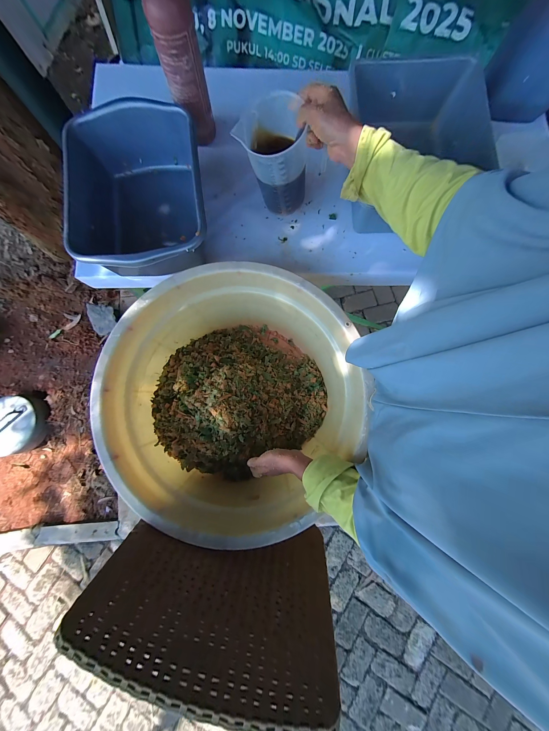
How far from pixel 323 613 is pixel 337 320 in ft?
1.630

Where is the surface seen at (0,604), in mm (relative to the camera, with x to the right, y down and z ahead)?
(-1363, 1191, 1164)

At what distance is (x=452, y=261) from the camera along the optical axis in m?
0.283

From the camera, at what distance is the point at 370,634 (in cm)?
116.7

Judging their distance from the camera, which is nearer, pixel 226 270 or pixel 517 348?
pixel 517 348

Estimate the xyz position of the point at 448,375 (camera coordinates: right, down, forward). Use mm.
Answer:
(166, 10, 222)

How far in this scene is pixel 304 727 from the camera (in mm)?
257

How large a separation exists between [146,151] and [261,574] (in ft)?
2.958

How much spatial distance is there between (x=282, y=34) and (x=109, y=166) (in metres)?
0.648

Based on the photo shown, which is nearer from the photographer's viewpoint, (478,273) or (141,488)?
(478,273)

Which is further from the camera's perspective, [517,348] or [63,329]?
[63,329]

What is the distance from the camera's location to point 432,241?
0.333 meters

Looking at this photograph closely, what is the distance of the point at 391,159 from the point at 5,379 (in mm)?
2015

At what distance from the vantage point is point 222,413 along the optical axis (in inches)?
21.13

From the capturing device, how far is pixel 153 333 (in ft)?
1.752

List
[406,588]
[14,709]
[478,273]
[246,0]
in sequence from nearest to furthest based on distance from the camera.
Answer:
[478,273]
[406,588]
[246,0]
[14,709]

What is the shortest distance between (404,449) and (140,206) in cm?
80.0

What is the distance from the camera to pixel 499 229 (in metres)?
0.210

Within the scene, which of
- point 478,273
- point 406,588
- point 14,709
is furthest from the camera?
point 14,709

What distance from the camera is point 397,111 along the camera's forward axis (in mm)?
544

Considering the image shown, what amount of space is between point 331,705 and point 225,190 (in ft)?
2.935

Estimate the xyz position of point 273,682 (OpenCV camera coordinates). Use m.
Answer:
(-0.001, 0.390, 0.287)

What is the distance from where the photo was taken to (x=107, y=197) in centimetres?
58.0
